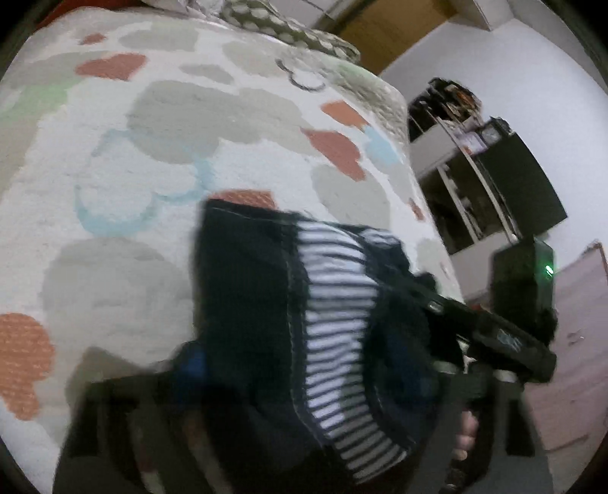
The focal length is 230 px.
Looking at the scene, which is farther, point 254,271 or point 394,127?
point 394,127

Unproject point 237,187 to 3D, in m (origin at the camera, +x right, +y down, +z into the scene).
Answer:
(-0.045, -0.048, 0.155)

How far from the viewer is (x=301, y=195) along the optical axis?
0.192m

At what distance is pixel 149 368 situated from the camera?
0.269 ft

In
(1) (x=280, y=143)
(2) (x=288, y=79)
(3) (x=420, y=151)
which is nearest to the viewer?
(1) (x=280, y=143)

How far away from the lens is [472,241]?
3.823 feet

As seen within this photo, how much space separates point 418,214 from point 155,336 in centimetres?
37.6

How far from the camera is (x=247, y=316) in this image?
10.2 centimetres

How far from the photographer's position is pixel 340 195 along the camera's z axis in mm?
227

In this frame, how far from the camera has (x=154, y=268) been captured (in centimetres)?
10.3

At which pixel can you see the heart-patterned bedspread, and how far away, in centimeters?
(114,160), 10.4 centimeters

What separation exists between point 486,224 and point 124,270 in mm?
1731

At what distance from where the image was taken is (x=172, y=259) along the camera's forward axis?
4.36 inches

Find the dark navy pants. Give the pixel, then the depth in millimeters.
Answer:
[247, 304], 104 millimeters

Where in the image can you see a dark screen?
(521, 186)

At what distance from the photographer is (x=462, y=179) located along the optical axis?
1.259 m

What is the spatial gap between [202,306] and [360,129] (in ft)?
1.159

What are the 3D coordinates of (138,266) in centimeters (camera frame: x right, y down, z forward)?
(-8.3, 0.5, 9.7)

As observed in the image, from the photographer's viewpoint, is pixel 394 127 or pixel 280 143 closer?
pixel 280 143

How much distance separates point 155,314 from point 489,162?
2.033m
